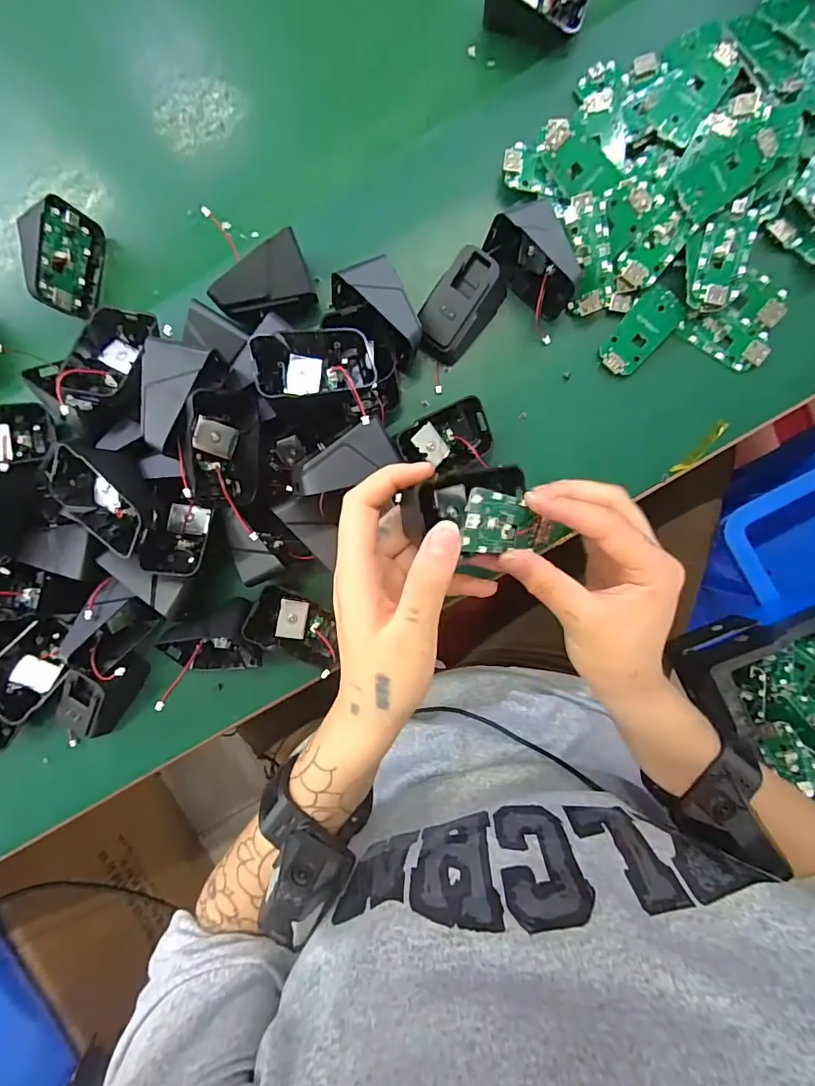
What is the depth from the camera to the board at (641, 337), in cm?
33.3
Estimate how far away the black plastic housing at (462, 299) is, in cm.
32.3
